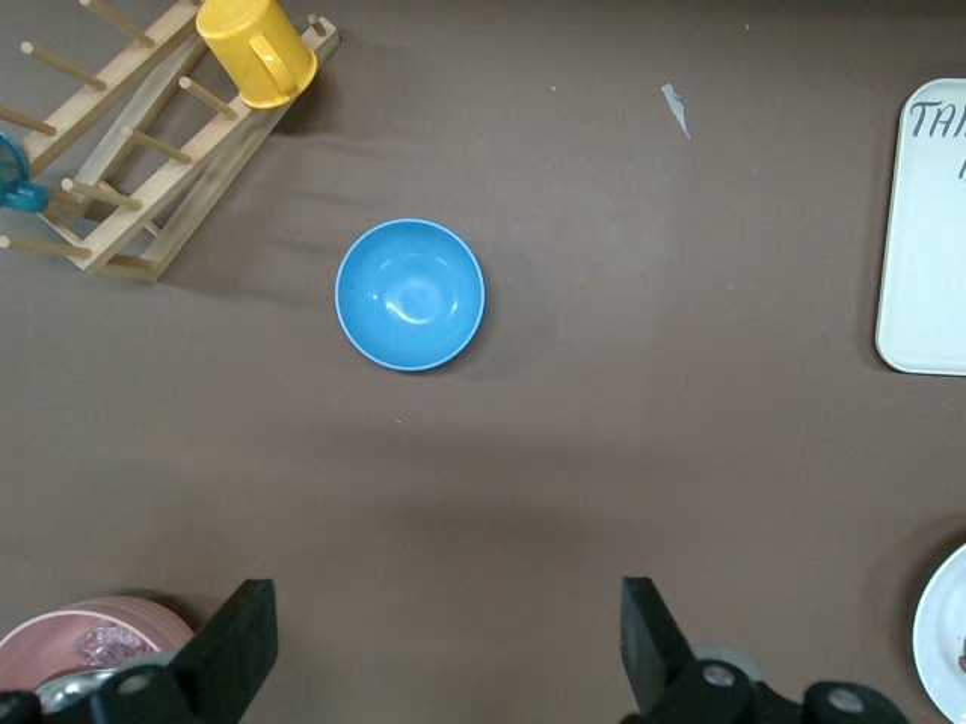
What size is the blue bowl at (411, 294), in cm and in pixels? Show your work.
True span ~ 13.5 cm
Edges: (409, 219), (409, 370)
Span in pixels = 370 - 219 = 151 px
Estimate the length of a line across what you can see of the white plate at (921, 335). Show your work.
True span ~ 25.9 cm
Edges: (921, 88), (921, 373)
Span in pixels = 373 - 88 = 285 px
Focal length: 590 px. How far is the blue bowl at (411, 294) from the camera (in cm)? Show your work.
Depth = focal length * true span / span in pixels = 590 * 13.5 / 151 = 52.7 cm
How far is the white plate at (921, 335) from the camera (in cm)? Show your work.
Depth = focal length * true span / span in pixels = 590 * 25.9 / 285 = 53.6 cm
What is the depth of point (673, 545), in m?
0.57
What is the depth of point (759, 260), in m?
0.55
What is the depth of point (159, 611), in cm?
57.1
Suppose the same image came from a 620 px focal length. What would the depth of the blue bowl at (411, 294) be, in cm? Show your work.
Depth = focal length * true span / span in pixels = 620 * 13.5 / 151 = 55.4 cm
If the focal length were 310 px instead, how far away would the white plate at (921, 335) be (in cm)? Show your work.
Depth = focal length * true span / span in pixels = 310 * 25.9 / 285 = 28.2 cm
